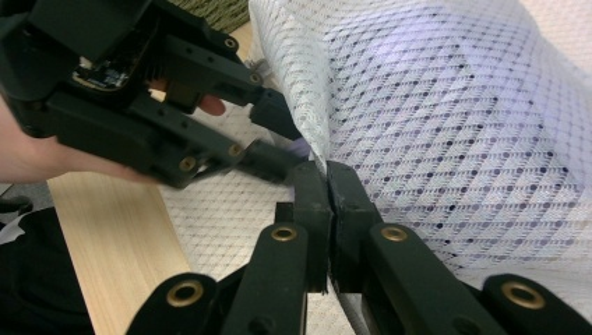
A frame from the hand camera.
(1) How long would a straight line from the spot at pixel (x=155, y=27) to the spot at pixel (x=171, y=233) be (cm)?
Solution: ~14.7 cm
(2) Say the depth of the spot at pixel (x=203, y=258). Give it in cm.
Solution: Around 20.9 cm.
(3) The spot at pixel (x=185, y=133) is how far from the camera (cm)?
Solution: That's 12.7 cm.
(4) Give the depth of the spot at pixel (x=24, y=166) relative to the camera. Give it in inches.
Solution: Its depth is about 5.6 in.
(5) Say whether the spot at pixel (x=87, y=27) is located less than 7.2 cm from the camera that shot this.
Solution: No
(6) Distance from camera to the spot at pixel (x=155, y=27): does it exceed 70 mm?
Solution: Yes
